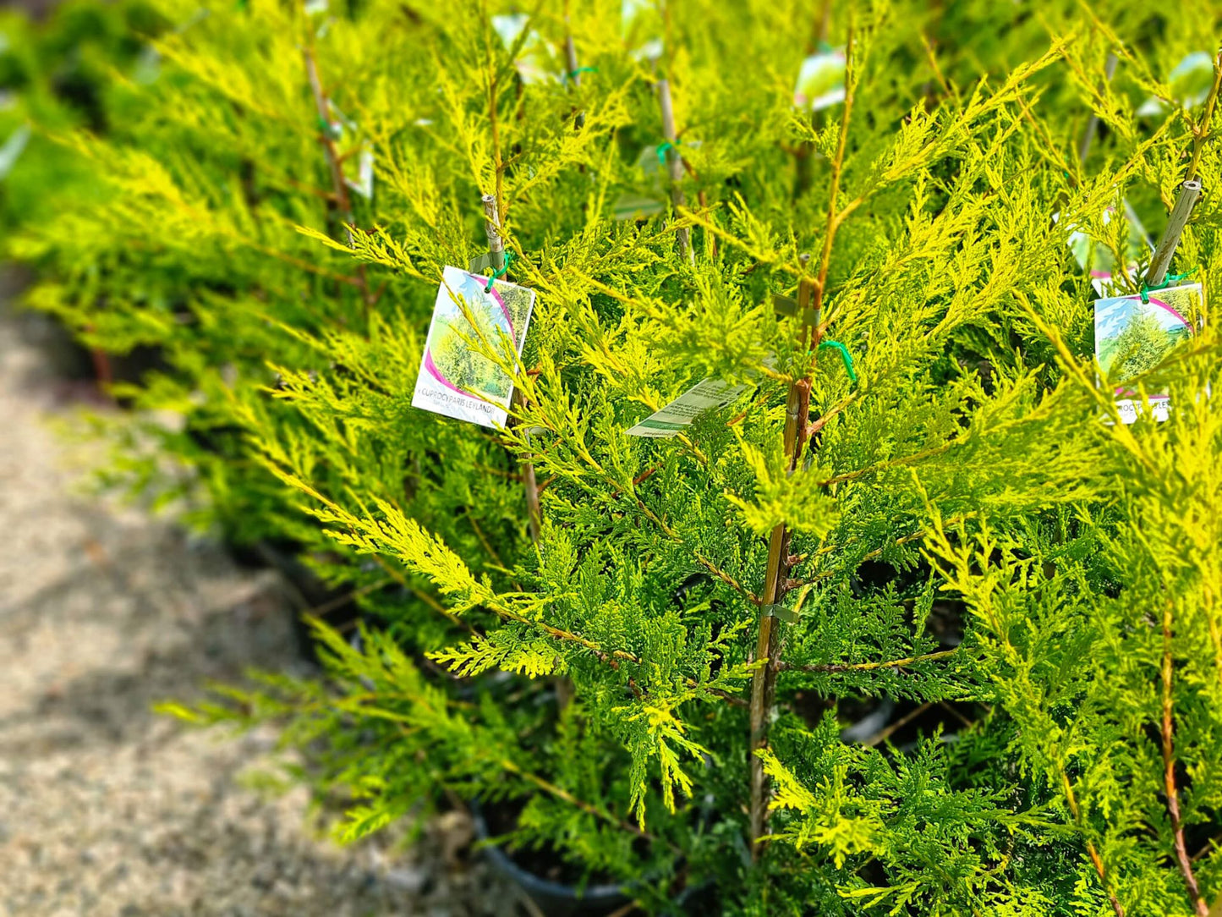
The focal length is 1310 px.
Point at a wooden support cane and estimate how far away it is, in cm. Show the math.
Location: (675, 165)
Edges: (662, 79), (689, 263)
Size in the image = √((689 − 662)² + (263 − 79)²) = 186 px
True size ≈ 19.3 cm
Distance = focal length × true size ÷ size in the image = 1310 × 19.3 ÷ 186 = 135.9 cm
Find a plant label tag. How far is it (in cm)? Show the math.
Location: (472, 348)
Edges: (456, 419), (486, 277)
Size in the image = √((486 − 456)² + (419 − 277)²) = 145 px
True size ≈ 12.2 cm
Distance = focal length × true size ÷ size in the image = 1310 × 12.2 ÷ 145 = 110.2 cm
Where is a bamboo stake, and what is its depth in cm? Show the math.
Location: (497, 266)
Edges: (488, 194), (537, 542)
Size in the image = √((537 − 488)² + (542 − 194)²) = 351 px
True size ≈ 29.6 cm
Distance = focal length × true size ÷ size in the image = 1310 × 29.6 ÷ 351 = 110.5 cm
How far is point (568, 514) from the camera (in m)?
1.095
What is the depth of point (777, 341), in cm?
94.7
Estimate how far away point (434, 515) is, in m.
1.257
